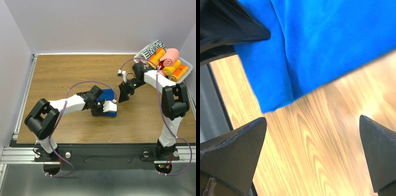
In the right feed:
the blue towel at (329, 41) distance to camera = 0.19 m
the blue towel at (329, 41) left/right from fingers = Right 0.02 m
